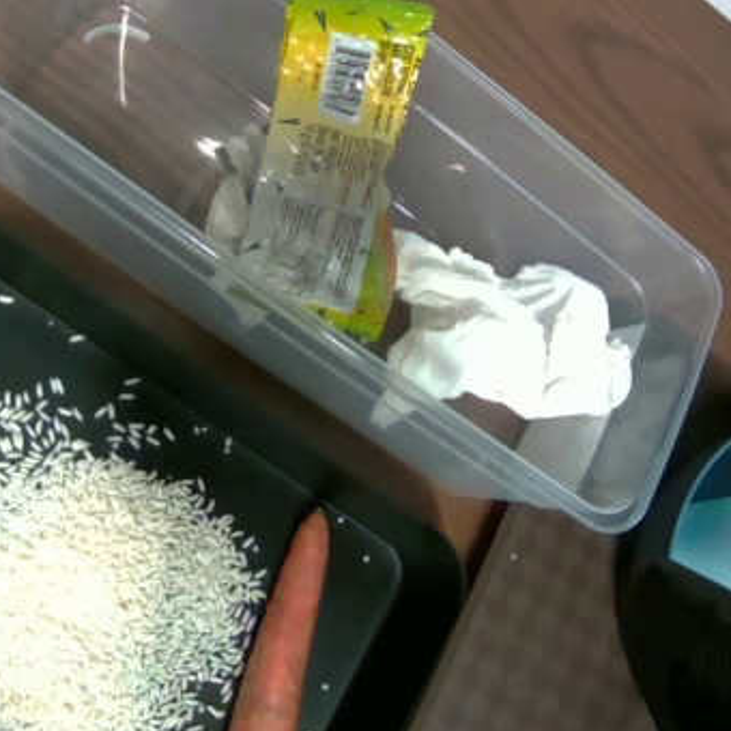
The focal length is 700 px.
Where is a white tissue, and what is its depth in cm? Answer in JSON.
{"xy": [506, 340], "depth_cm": 30.7}
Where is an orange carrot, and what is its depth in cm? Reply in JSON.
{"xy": [291, 607], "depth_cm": 29.3}
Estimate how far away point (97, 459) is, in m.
0.297
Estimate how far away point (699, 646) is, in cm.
7.6
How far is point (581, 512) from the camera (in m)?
0.258
